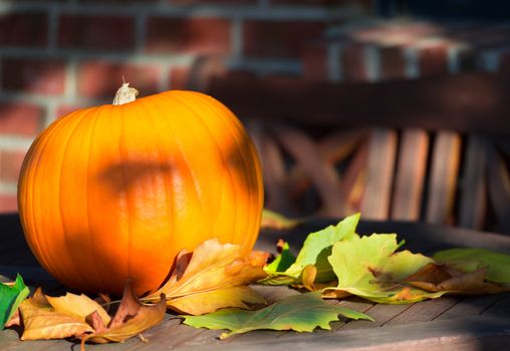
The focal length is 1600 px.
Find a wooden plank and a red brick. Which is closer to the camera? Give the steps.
Wooden plank: at (474, 185), depth ≈ 292.4 cm
Red brick: at (189, 35), depth ≈ 342.4 cm
Compare the depths: 292.4 < 342.4
Answer: wooden plank
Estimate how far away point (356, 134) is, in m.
3.08
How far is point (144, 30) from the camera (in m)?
3.49
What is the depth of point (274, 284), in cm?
211.1
